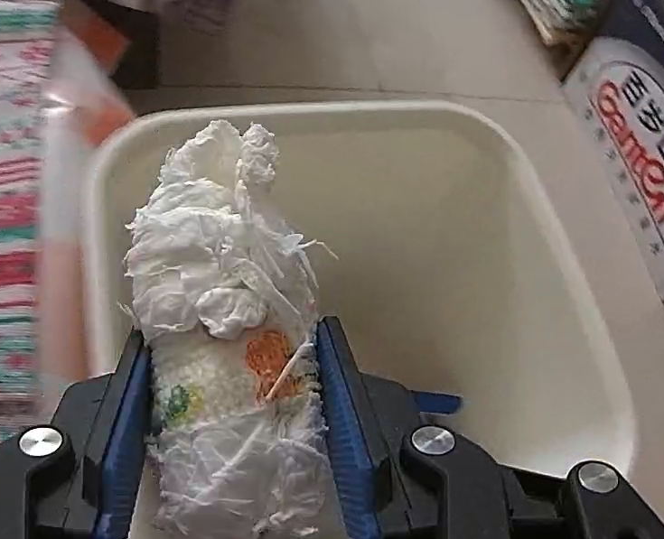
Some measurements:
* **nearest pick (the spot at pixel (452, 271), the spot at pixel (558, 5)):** spot at pixel (452, 271)
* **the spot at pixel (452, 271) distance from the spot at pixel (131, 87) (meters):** 0.427
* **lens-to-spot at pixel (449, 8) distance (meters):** 0.823
